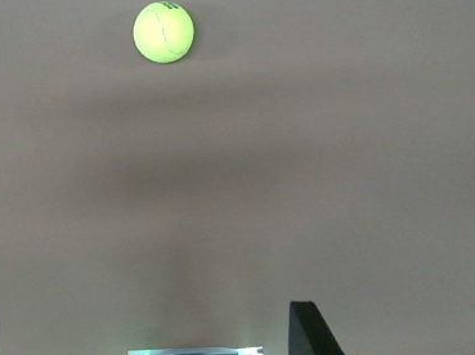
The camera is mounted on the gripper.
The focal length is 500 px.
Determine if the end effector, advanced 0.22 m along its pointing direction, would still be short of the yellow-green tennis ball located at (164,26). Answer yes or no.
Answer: yes
